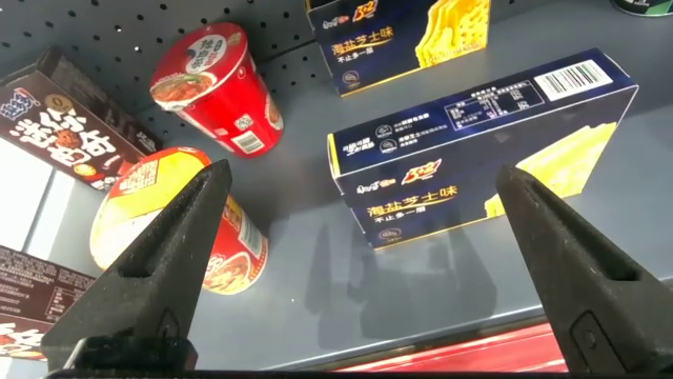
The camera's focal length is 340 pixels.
Q1. To reach the red noodle cup from the image centre, should the gripper move away from or towards the image's left edge?
A1. towards

Q2. Would the red noodle cup sit on the right once the photo is rotated through 180 degrees?
A2. yes

